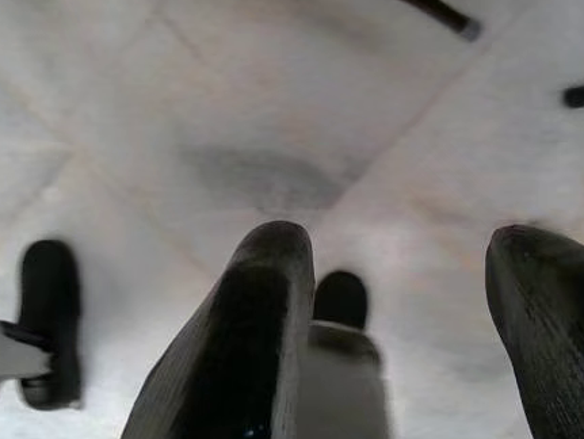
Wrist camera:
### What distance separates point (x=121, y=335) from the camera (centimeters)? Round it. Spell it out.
sixty-six centimetres

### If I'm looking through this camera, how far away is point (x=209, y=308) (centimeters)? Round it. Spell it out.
seven centimetres

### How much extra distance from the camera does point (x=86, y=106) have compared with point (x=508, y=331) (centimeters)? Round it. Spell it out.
fifty-eight centimetres

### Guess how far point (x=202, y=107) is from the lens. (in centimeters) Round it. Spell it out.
sixty-six centimetres

